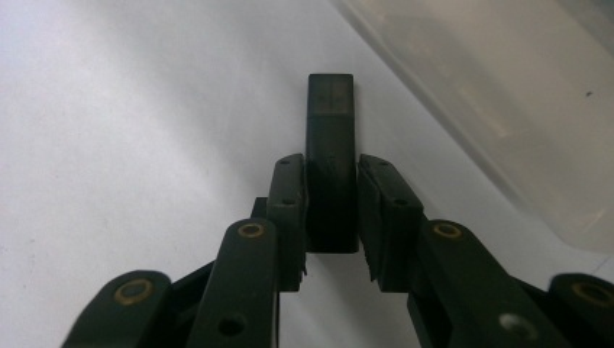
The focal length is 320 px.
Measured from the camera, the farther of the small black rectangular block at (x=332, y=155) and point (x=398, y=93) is point (x=398, y=93).
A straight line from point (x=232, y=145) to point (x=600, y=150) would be 13.5 cm long.
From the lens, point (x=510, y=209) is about 11.3 cm away.
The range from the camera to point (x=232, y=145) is 11.5 cm.
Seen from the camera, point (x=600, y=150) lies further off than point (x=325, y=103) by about 2.2 cm.
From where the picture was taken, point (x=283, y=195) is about 7.8 cm away.
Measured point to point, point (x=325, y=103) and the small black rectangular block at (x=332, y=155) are 1.6 cm apart.
